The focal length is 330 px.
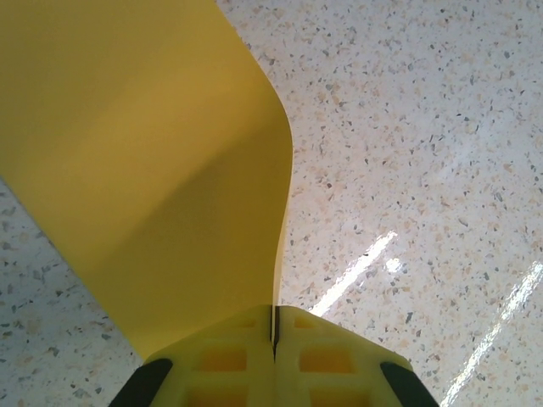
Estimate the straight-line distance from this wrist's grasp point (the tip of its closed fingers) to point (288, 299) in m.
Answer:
0.047

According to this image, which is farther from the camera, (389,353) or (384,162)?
(384,162)

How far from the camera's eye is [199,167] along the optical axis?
131mm

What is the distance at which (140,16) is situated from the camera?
0.417 ft

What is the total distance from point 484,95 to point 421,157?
5.4 cm

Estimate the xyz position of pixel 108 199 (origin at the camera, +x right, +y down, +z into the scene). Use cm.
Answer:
(-6.1, -0.1, 12.2)

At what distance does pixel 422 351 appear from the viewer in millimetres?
154

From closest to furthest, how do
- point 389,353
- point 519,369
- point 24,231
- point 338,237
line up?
point 389,353 < point 24,231 < point 338,237 < point 519,369

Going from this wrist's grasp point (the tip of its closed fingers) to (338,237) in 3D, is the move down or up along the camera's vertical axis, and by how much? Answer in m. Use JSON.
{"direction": "up", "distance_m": 0.019}

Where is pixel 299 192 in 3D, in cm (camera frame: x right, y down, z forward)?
(1.2, -0.4, 14.3)

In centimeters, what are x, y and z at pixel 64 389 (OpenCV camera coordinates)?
(-7.4, 6.7, 11.7)

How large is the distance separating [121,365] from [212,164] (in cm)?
8.3

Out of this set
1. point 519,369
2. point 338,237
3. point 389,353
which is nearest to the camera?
point 389,353

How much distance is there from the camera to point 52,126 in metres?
0.118

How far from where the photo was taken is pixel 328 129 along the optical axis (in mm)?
148

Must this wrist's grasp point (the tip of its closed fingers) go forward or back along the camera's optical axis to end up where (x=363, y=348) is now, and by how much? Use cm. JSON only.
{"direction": "back", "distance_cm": 2.6}

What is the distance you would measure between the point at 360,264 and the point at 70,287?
11.7 centimetres

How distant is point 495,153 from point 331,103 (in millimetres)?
94

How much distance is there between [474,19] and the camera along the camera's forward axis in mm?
172

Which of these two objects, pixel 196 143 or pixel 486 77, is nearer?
pixel 196 143

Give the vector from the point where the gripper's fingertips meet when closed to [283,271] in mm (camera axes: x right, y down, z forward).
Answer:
(4, -5, 46)

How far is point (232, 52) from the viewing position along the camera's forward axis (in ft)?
0.451

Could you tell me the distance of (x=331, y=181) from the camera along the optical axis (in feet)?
0.481

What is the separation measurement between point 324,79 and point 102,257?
0.118m

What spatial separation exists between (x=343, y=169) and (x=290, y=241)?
40 millimetres

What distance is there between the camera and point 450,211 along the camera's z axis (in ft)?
0.531

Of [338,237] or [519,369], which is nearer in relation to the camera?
[338,237]
